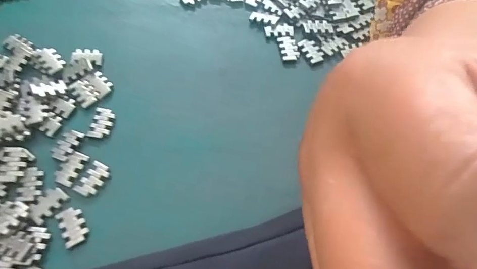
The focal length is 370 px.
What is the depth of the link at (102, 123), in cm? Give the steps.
Edge pixels: (108, 108), (96, 138)
Physical size ≈ 1.9 cm
Size in pixels = √((108 - 96)² + (138 - 108)²) = 32 px
Depth = focal length · physical size / size in pixels = 370 · 1.9 / 32 = 22.0 cm
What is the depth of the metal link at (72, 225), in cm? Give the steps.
Edge pixels: (65, 209), (79, 243)
Physical size ≈ 2.0 cm
Size in pixels = √((79 - 65)² + (243 - 209)²) = 37 px
Depth = focal length · physical size / size in pixels = 370 · 2.0 / 37 = 20.0 cm
